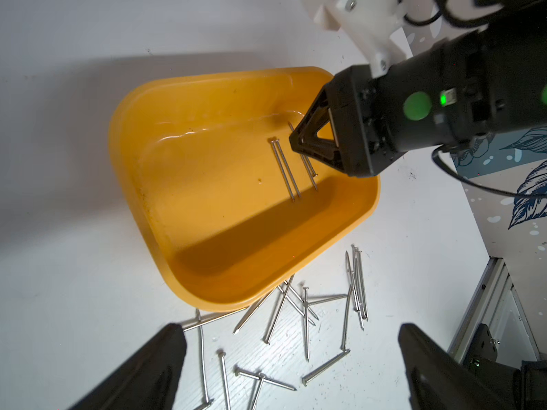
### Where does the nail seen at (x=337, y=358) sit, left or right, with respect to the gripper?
right

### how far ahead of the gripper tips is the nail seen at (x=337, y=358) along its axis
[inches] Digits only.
4.2

